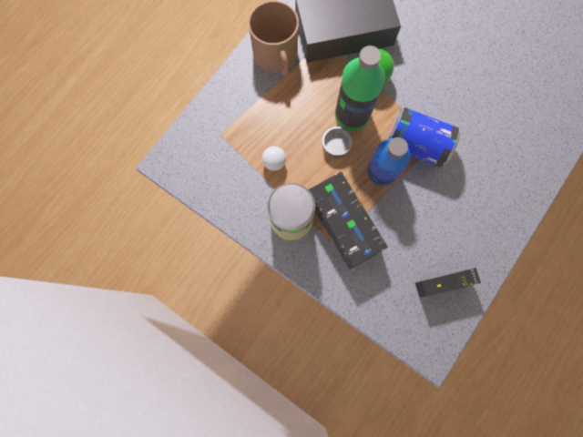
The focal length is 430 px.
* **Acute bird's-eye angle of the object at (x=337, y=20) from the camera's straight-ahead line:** 78 deg
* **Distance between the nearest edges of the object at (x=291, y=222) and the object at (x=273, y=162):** 5.4 cm
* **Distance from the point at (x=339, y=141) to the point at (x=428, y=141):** 15.9 cm
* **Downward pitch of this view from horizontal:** 78 deg
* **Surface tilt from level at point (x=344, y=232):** 0 deg
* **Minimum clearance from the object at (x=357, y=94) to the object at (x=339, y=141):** 0.9 cm
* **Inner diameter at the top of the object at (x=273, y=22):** 8.3 cm
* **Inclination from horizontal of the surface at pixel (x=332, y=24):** 0 deg
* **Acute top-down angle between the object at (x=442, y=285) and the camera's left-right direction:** 13 deg
